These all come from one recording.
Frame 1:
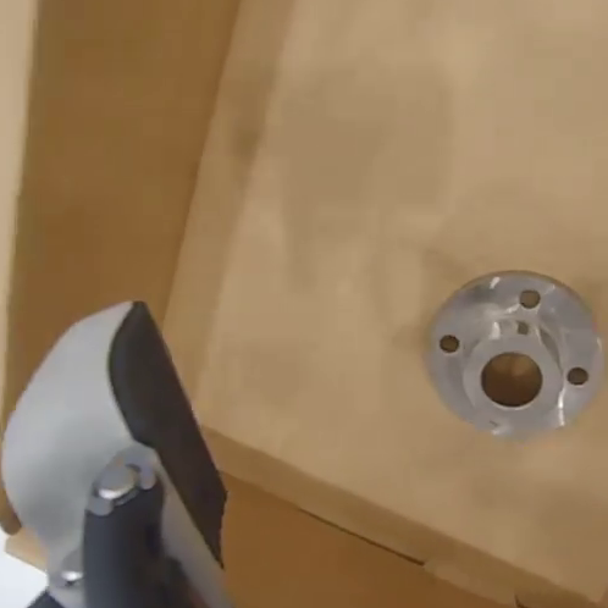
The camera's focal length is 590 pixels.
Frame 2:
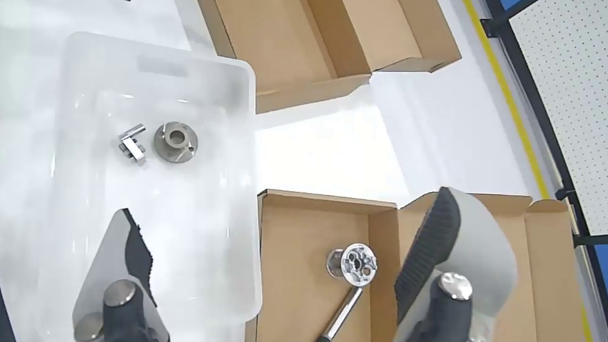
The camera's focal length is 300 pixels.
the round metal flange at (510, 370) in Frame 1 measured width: 55 mm
